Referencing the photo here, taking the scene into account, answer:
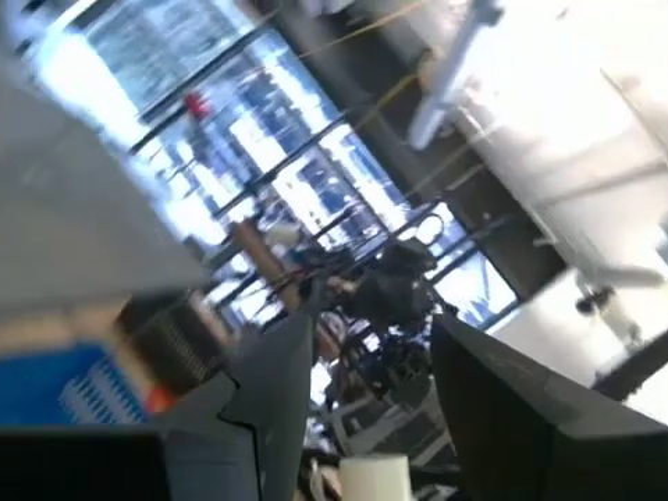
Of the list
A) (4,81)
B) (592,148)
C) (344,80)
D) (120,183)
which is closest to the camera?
(4,81)

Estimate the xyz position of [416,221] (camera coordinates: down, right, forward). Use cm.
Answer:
(-25.7, 74.9, 408.5)

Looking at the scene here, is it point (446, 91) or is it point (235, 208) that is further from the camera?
point (235, 208)

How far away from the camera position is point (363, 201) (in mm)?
4088

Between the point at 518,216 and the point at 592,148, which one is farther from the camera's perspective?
the point at 518,216

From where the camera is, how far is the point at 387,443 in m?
2.633

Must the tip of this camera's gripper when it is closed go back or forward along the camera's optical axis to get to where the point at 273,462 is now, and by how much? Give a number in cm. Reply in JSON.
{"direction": "back", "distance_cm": 4.3}

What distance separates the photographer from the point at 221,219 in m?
4.198

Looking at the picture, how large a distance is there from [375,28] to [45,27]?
283.3 cm

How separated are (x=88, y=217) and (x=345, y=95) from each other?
379.9 centimetres

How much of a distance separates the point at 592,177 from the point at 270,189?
262.3 cm

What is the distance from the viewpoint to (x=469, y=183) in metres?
4.059

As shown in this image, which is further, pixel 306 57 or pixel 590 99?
pixel 306 57

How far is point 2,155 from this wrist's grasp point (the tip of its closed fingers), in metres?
0.275

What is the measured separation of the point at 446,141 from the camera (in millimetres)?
4009

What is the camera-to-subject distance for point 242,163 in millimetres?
4194

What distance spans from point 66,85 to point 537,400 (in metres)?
4.364

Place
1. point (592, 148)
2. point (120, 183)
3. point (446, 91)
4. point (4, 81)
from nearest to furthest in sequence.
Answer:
point (4, 81)
point (120, 183)
point (446, 91)
point (592, 148)

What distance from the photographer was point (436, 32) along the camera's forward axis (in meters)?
3.134

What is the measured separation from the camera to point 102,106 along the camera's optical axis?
3999 millimetres

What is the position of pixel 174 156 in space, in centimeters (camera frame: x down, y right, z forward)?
(-88.3, -150.0, 424.6)

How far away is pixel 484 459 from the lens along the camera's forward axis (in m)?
0.077

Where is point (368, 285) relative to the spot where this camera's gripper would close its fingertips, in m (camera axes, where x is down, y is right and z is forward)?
(0.026, 0.033, 0.471)

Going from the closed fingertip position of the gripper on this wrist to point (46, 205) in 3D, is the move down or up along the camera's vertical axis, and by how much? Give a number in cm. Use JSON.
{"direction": "up", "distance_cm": 4.8}

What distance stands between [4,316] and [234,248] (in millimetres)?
1963

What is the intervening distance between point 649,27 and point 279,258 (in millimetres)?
2133

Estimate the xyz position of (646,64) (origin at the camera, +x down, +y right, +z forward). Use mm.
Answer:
(-972, 1635, 2336)
